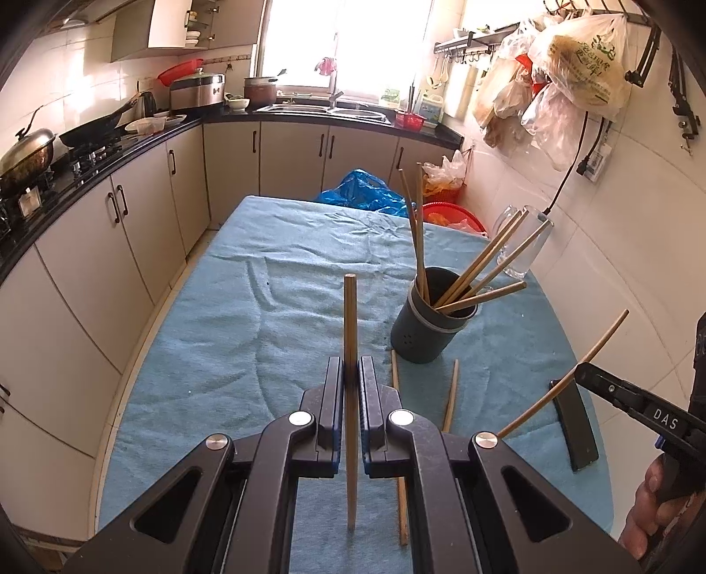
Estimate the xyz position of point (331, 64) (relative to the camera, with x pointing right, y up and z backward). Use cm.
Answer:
(-11.8, 135.8, -117.4)

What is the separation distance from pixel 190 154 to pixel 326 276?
1.280 metres

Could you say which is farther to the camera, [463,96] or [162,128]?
[463,96]

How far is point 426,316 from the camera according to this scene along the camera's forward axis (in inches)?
11.11

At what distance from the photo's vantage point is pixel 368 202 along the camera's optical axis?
2.921 feet

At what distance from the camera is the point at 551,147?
507 mm

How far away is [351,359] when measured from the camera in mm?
117

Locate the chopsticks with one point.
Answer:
(351,397)

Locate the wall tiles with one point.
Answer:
[640, 264]

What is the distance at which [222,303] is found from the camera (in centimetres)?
34.8

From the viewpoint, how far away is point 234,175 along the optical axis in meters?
1.371

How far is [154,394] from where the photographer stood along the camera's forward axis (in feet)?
0.764

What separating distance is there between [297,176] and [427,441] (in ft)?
5.050

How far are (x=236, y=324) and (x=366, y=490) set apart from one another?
0.827ft

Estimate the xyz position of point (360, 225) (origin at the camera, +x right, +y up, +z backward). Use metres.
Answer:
(0.020, 0.142, -0.549)

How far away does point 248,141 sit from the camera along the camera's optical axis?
4.033 feet

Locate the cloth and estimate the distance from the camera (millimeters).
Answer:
[247, 318], 340 millimeters

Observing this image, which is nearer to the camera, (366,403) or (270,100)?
(366,403)

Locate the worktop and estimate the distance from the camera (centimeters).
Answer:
[302,117], 116.4 centimeters

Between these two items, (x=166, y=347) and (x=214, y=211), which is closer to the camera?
(x=166, y=347)

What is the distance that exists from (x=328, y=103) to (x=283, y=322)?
173.0 centimetres
